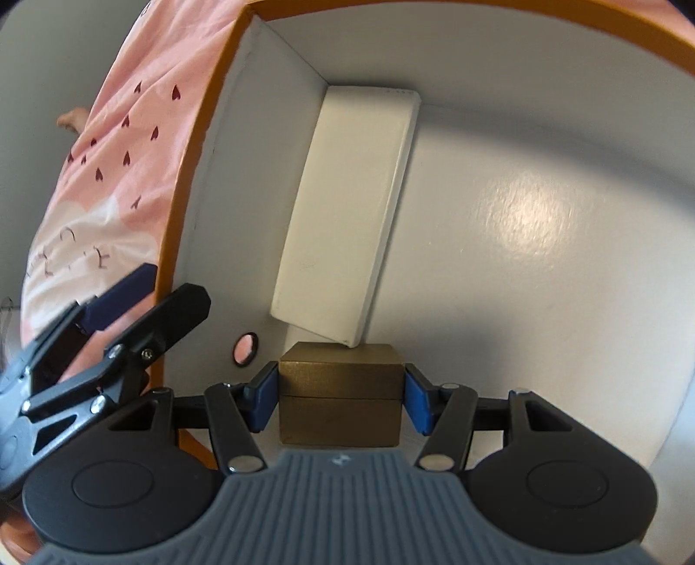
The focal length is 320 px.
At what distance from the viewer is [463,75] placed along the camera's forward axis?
0.128 m

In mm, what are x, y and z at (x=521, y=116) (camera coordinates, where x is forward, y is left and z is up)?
(146, -104, 102)

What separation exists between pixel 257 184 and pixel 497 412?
14.8 centimetres

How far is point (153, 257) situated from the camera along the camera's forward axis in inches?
9.62

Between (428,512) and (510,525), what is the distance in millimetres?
14

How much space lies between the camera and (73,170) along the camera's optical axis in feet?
0.847

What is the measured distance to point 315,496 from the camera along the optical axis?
4.7 cm

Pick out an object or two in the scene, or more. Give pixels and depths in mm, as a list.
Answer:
- flat white box (352, 208): 178 mm
- small gold-brown box (339, 391): 118 mm
- orange box (203, 144): 119 mm
- box floor (521, 260): 164 mm

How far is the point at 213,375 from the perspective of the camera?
0.168 meters

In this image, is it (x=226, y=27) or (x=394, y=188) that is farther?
(x=226, y=27)

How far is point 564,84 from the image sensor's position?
0.097 meters

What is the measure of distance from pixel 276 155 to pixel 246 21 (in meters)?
0.077

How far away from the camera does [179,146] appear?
0.238 m

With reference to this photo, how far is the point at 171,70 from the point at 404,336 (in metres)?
0.305

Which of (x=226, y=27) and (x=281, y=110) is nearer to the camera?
(x=281, y=110)

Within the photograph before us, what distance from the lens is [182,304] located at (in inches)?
4.81

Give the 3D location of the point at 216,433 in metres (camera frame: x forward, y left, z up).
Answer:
(0.068, 0.029, -0.033)
